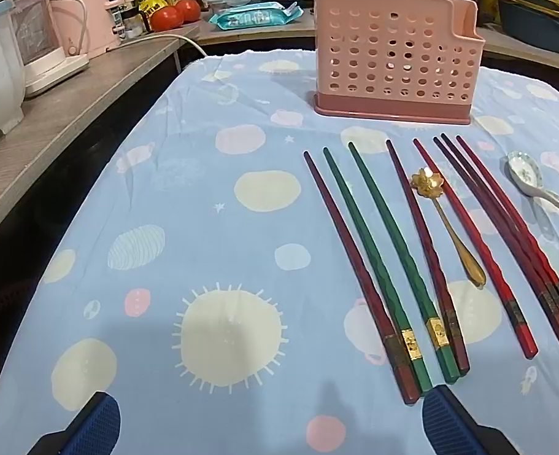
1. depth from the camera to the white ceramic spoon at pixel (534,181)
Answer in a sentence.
The white ceramic spoon at pixel (534,181) appears at a camera distance of 30.2 cm.
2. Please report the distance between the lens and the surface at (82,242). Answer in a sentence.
Measured from the camera, the surface at (82,242) is 27.9 cm away.
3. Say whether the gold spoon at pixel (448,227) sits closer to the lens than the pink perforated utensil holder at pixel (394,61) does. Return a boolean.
true
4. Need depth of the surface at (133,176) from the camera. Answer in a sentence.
Measured from the camera, the surface at (133,176) is 34.1 cm away.
